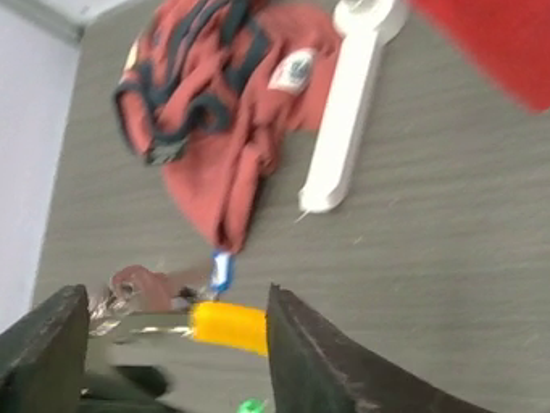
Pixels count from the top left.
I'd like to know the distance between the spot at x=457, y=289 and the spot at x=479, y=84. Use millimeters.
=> 160 millimetres
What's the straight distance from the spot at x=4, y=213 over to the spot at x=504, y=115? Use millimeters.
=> 650 millimetres
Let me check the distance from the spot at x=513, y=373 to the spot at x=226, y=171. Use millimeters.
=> 296 millimetres
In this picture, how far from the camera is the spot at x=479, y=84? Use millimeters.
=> 514 millimetres
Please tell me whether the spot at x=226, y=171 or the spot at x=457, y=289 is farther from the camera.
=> The spot at x=226, y=171
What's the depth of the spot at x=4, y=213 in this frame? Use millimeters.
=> 842 millimetres
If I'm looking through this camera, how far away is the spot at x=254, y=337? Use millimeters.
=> 203 millimetres
